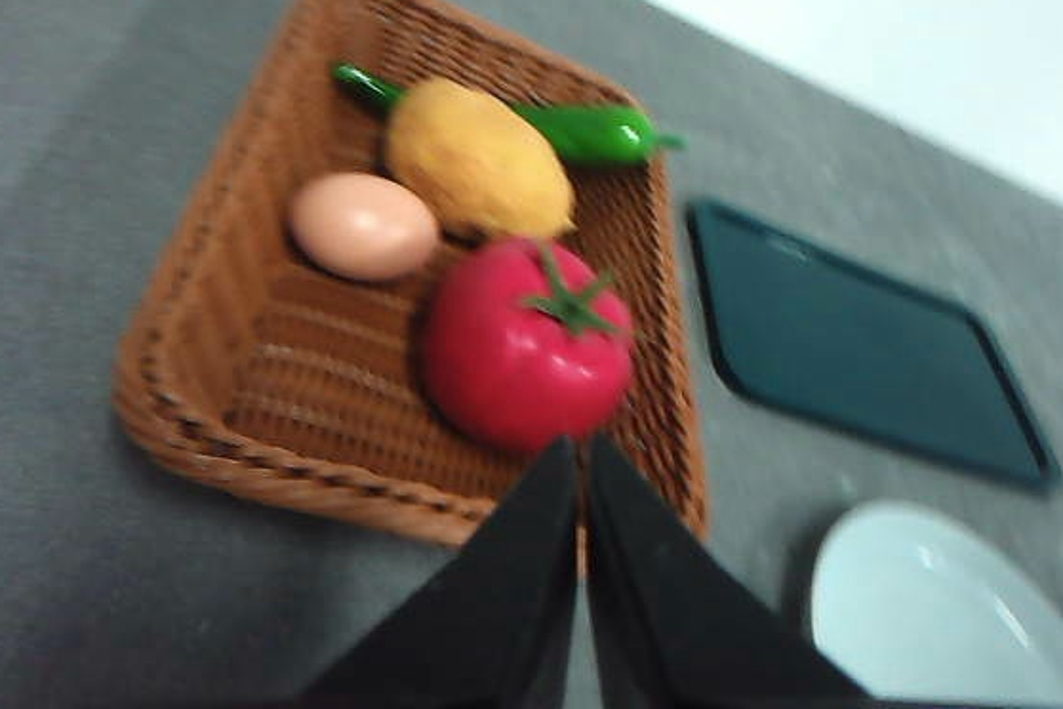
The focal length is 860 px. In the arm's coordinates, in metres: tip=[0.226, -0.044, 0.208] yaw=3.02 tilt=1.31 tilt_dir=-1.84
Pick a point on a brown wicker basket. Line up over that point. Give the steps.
Brown wicker basket: pixel (206, 385)
Going straight down, the gripper lands: below the image
Error right in the image ~ -0.059 m
Error up in the image ~ 0.115 m
Image right, in the arm's axes = (cos(yaw), sin(yaw)) = (cos(3.02), sin(3.02)) = (-0.993, 0.121)
Image up, in the arm's axes = (-sin(yaw), cos(yaw)) = (-0.121, -0.993)
Move = error right * image right + error up * image up = -0.059 * (-0.993, 0.121) + 0.115 * (-0.121, -0.993) = (0.045, -0.121) m
New position = tip + move = (0.226, -0.044) + (0.045, -0.121) = (0.271, -0.165) m
Length of the move = sqrt(0.045**2 + (-0.121)**2) = 0.129 m
Lined up to begin with (within 0.02 m)? 0.129 >= 0.02, so no
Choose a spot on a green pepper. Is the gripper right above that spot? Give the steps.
Green pepper: pixel (587, 130)
Going straight down, the gripper lands: below the image
Error right in the image ~ 0.058 m
Error up in the image ~ 0.302 m
Image right, in the arm's axes = (cos(yaw), sin(yaw)) = (cos(3.02), sin(3.02)) = (-0.993, 0.121)
Image up, in the arm's axes = (-sin(yaw), cos(yaw)) = (-0.121, -0.993)
Move = error right * image right + error up * image up = 0.058 * (-0.993, 0.121) + 0.302 * (-0.121, -0.993) = (-0.094, -0.293) m
New position = tip + move = (0.226, -0.044) + (-0.094, -0.293) = (0.132, -0.337) m
Length of the move = sqrt((-0.094)**2 + (-0.293)**2) = 0.308 m
Lined up (within 0.02 m)? 0.308 >= 0.02, so no
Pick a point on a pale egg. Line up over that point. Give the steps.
Pale egg: pixel (362, 225)
Going straight down, the gripper lands: below the image
Error right in the image ~ -0.031 m
Error up in the image ~ 0.194 m
Image right, in the arm's axes = (cos(yaw), sin(yaw)) = (cos(3.02), sin(3.02)) = (-0.993, 0.121)
Image up, in the arm's axes = (-sin(yaw), cos(yaw)) = (-0.121, -0.993)
Move = error right * image right + error up * image up = -0.031 * (-0.993, 0.121) + 0.194 * (-0.121, -0.993) = (0.007, -0.196) m
New position = tip + move = (0.226, -0.044) + (0.007, -0.196) = (0.233, -0.240) m
Length of the move = sqrt(0.007**2 + (-0.196)**2) = 0.196 m
Lined up to begin with (within 0.02 m)? 0.196 >= 0.02, so no
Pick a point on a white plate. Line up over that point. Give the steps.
White plate: pixel (949, 614)
Going straight down, the gripper lands: below the image
Error right in the image ~ 0.295 m
Error up in the image ~ 0.146 m
Image right, in the arm's axes = (cos(yaw), sin(yaw)) = (cos(3.02), sin(3.02)) = (-0.993, 0.121)
Image up, in the arm's axes = (-sin(yaw), cos(yaw)) = (-0.121, -0.993)
Move = error right * image right + error up * image up = 0.295 * (-0.993, 0.121) + 0.146 * (-0.121, -0.993) = (-0.311, -0.109) m
New position = tip + move = (0.226, -0.044) + (-0.311, -0.109) = (-0.085, -0.153) m
Length of the move = sqrt((-0.311)**2 + (-0.109)**2) = 0.330 m
Lined up to begin with (within 0.02 m)? 0.330 >= 0.02, so no
